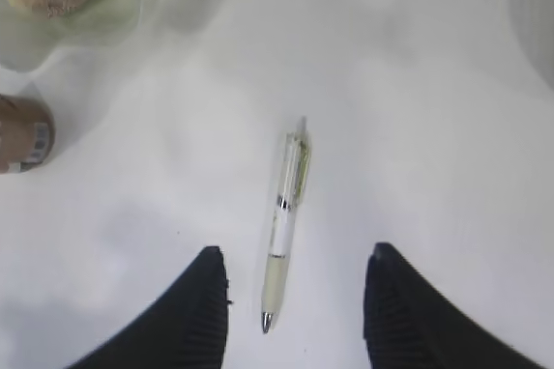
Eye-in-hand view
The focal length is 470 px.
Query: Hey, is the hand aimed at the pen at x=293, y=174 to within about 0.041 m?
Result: No
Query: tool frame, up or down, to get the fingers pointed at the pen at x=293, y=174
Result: down
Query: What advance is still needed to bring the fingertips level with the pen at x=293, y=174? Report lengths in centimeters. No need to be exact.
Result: 19
